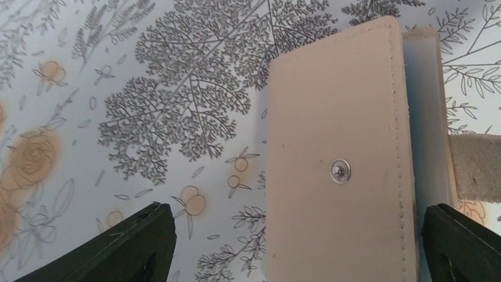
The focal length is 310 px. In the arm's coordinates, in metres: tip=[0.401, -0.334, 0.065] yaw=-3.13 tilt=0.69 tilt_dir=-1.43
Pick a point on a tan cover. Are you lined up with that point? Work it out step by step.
Tan cover: pixel (342, 227)
Spot straight below the gripper: (305, 214)
Error right in the image ≈ 0.013 m
Error up in the image ≈ -0.003 m
Image right, in the arm's axes = (cos(yaw), sin(yaw)) = (cos(-3.13), sin(-3.13)) = (-1.000, -0.012)
Image up, in the arm's axes = (-sin(yaw), cos(yaw)) = (0.012, -1.000)
Move = error right × image right + error up × image up = 0.013 × (-1.000, -0.012) + (-0.003) × (0.012, -1.000) = (-0.013, 0.003) m
Goal = tip + move = (0.401, -0.334) + (-0.013, 0.003) = (0.388, -0.331) m
Length of the move = √((-0.013)² + 0.003²) = 0.013 m
Lined up (within 0.02 m)? 0.013 < 0.02, so yes
